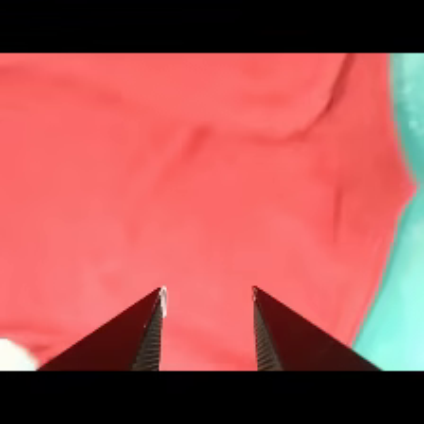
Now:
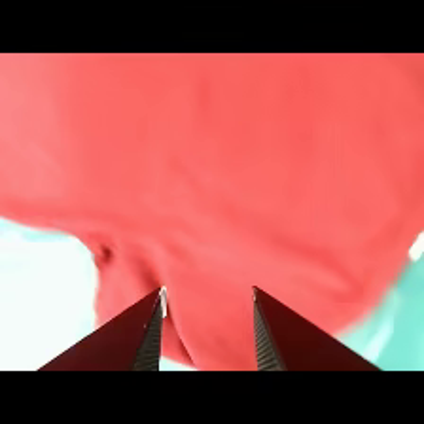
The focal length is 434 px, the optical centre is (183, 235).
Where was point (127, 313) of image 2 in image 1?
on the gripper
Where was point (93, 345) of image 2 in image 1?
on the gripper
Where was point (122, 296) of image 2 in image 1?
hidden
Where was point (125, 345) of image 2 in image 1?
on the gripper
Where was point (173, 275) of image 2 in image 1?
hidden
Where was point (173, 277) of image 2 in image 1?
hidden
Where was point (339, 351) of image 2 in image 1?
on the gripper
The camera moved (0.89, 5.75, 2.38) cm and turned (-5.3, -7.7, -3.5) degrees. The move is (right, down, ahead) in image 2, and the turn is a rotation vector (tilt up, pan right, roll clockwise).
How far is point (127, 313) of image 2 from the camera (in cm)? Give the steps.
In image 1: it moves with the camera, so can't triangulate
Depth by eye ≈ 14.0 cm
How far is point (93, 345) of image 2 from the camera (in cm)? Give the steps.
In image 1: it moves with the camera, so can't triangulate
Depth by eye ≈ 11.6 cm
